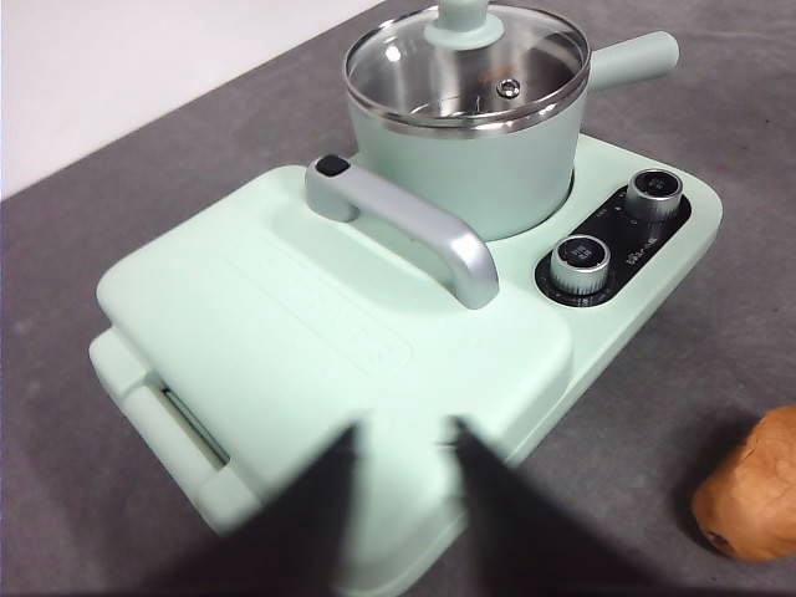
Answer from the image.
Seen from the camera, which direction should I sweep my arm to get from the potato over to the chrome handle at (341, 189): right or left? left
Turn the picture a quarter turn counterclockwise: would the chrome handle be above or below the potato? below
